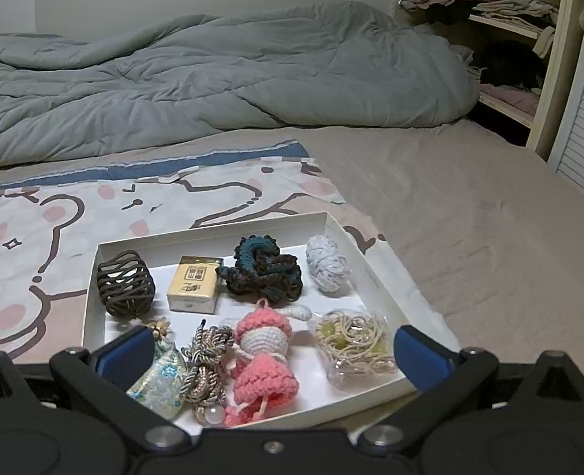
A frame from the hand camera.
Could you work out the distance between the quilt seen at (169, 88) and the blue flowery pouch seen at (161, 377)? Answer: around 28.3 in
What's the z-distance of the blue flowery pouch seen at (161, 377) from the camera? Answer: around 12.0 in
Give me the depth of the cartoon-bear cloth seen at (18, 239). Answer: around 18.6 in
